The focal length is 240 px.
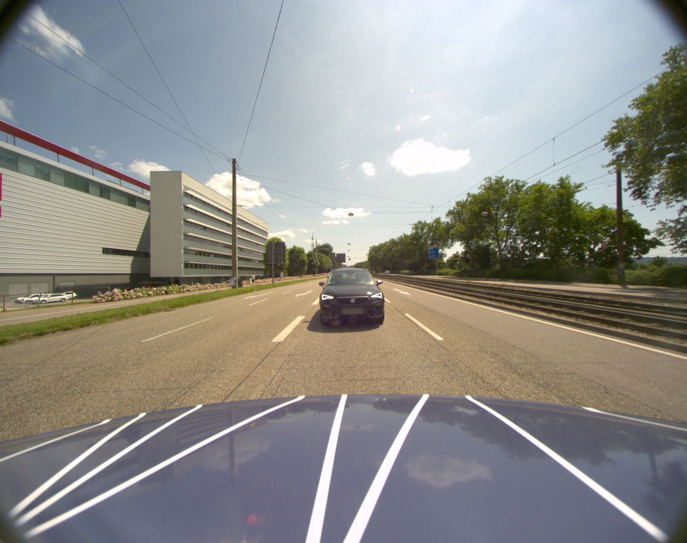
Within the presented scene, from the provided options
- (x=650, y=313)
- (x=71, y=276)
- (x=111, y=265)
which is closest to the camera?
(x=650, y=313)

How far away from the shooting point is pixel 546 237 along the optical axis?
29.9m

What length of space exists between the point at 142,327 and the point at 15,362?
3.01 metres

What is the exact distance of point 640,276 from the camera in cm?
2071

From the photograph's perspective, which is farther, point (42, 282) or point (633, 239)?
point (42, 282)

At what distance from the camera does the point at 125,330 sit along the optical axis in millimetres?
7653

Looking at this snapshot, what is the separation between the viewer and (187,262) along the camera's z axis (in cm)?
5780

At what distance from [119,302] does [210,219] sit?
2402 inches

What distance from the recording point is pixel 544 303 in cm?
1113

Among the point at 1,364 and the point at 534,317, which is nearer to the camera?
the point at 1,364

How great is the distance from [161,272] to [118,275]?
11927 millimetres

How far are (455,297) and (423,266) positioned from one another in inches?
2563

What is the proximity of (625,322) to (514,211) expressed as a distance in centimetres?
3430

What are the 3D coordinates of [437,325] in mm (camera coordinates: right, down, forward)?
(2688, 1485, 7003)

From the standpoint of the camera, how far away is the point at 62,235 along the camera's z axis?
154ft

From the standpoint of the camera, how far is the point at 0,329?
7442mm

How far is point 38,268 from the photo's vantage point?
1706 inches

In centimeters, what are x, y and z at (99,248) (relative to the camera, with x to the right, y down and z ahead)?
(-5477, -576, 5387)

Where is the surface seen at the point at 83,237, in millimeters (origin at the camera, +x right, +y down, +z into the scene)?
(-54879, -7630, 50627)

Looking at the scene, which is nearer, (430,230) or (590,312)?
(590,312)

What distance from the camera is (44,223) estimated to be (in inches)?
1742

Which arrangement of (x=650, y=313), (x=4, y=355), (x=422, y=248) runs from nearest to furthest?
(x=4, y=355), (x=650, y=313), (x=422, y=248)

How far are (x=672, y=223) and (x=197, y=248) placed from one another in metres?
74.8
